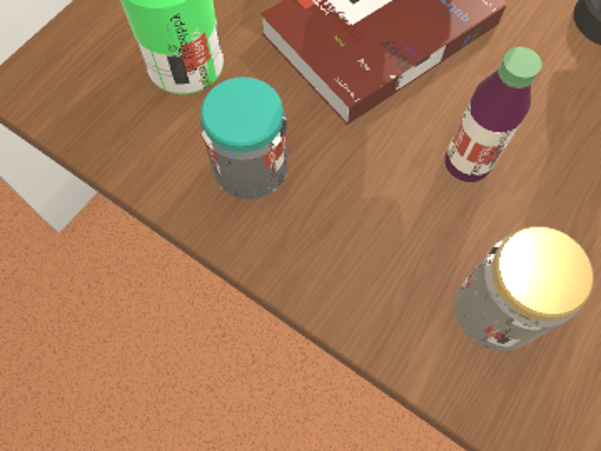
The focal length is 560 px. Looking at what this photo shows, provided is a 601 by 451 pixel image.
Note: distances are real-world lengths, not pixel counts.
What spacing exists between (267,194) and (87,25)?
1.013 ft

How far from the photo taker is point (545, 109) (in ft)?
2.023

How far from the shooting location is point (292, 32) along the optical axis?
61.9cm

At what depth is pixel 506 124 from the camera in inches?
19.10

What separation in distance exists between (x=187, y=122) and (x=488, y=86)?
309 mm

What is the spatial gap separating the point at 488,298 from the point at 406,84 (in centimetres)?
28.7

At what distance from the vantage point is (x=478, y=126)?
0.501m

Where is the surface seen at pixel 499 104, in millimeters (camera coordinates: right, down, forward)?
(167, -101, 472)

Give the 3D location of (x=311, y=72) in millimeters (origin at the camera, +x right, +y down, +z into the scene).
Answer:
(12, -164, 612)

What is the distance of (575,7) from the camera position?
66.6cm

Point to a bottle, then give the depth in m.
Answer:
(493, 116), 0.481 m

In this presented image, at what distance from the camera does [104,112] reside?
0.613 meters

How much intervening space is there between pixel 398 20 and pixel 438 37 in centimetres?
4.8

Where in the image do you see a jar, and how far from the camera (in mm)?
(525,288), 411 mm

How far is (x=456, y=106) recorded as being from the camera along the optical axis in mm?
618

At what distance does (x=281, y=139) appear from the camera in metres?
0.503
